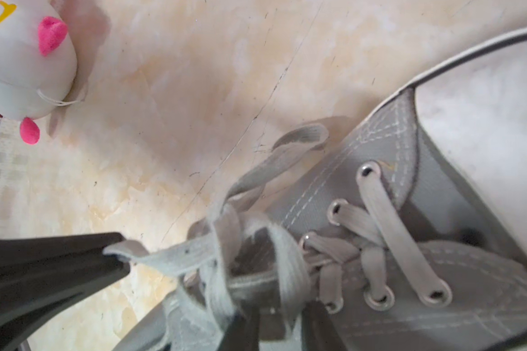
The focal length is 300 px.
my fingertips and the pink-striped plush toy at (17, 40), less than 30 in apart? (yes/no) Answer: yes
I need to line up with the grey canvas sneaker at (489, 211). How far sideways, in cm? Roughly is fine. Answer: right by 6 cm
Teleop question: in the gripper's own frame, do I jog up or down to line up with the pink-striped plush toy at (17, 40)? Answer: up
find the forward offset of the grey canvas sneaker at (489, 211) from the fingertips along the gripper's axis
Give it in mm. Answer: around 9 mm
